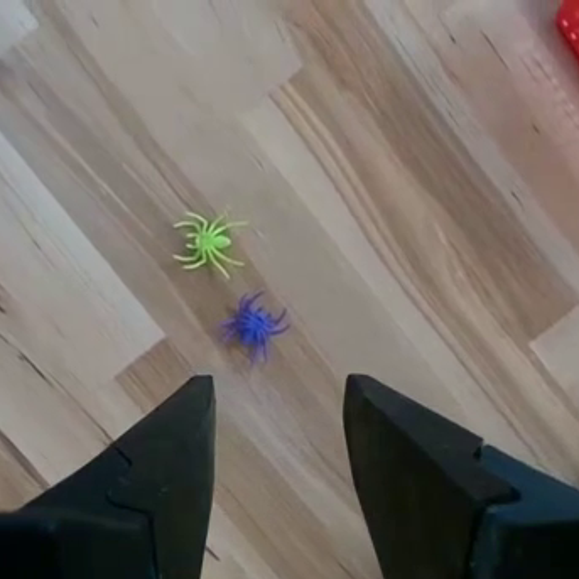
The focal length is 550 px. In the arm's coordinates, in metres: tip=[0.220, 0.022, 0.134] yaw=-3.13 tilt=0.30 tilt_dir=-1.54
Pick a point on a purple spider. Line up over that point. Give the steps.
Purple spider: pixel (254, 326)
Spot straight below the gripper: (260, 326)
Gap right in the picture ~ -0.003 m
Gap up in the picture ~ 0.000 m
Picture right, in the arm's axes = (cos(yaw), sin(yaw)) = (cos(-3.13), sin(-3.13)) = (-1.000, -0.012)
Picture up, in the arm's axes = (-sin(yaw), cos(yaw)) = (0.012, -1.000)
Move = gap right * picture right + gap up * picture up = -0.003 * (-1.000, -0.012) + 0.000 * (0.012, -1.000) = (0.003, 0.000) m
New position = tip + move = (0.220, 0.022) + (0.003, 0.000) = (0.223, 0.022) m
Length of the move = sqrt(0.003**2 + 0.000**2) = 0.003 m
Lined up before the move (within 0.02 m)? 0.003 < 0.02, so yes
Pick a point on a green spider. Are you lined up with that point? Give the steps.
Green spider: pixel (210, 242)
Spot straight below the gripper: (260, 326)
Gap right in the picture ~ -0.024 m
Gap up in the picture ~ 0.038 m
Picture right, in the arm's axes = (cos(yaw), sin(yaw)) = (cos(-3.13), sin(-3.13)) = (-1.000, -0.012)
Picture up, in the arm's axes = (-sin(yaw), cos(yaw)) = (0.012, -1.000)
Move = gap right * picture right + gap up * picture up = -0.024 * (-1.000, -0.012) + 0.038 * (0.012, -1.000) = (0.024, -0.038) m
New position = tip + move = (0.220, 0.022) + (0.024, -0.038) = (0.244, -0.016) m
Length of the move = sqrt(0.024**2 + (-0.038)**2) = 0.045 m
Lined up (within 0.02 m)? 0.045 >= 0.02, so no
